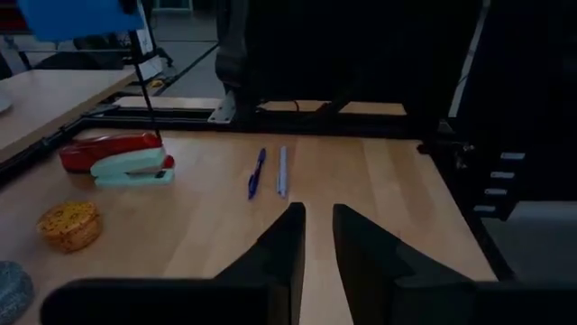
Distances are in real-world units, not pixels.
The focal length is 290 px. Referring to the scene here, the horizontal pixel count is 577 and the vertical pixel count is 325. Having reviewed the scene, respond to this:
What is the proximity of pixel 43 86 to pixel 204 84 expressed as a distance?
2753mm

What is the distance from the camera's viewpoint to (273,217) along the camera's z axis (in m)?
0.41

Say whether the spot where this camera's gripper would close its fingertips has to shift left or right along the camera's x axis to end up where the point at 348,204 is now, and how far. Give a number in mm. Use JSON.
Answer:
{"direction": "right", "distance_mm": 76}

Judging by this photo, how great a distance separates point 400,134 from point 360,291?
1.830 feet

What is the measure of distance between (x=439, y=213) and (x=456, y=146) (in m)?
0.24

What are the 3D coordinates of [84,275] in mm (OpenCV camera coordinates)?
(-238, 127, 333)

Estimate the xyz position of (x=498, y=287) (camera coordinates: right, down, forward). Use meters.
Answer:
(0.025, 0.015, 0.034)

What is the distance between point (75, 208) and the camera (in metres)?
0.36

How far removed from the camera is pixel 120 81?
17.81 inches

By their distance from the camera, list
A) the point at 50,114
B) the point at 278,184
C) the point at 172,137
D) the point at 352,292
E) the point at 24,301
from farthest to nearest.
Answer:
the point at 172,137, the point at 278,184, the point at 50,114, the point at 24,301, the point at 352,292

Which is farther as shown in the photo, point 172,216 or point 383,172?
point 383,172

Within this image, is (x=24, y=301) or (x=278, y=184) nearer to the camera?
(x=24, y=301)

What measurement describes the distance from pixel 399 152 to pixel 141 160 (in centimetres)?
45.7

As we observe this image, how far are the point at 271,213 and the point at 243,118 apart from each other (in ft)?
0.87

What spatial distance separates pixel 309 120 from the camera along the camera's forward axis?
2.058 feet

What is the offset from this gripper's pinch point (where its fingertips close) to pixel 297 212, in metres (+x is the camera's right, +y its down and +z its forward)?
(-0.008, -0.003, -0.013)

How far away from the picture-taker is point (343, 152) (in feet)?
1.82

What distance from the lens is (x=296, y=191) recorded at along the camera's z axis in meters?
0.46

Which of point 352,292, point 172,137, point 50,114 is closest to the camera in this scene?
point 352,292

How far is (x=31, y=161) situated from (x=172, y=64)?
3.35 meters

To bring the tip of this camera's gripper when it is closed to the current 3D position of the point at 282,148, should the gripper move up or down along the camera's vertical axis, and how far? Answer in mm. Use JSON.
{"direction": "up", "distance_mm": 51}

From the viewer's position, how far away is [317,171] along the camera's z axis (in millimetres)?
502

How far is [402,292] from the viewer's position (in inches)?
2.15

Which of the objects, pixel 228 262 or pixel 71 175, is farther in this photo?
pixel 71 175

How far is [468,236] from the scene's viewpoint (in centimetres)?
38.1

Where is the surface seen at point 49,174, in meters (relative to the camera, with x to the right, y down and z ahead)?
(-0.417, 0.016, 0.499)

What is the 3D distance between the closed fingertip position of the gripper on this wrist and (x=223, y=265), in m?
0.27
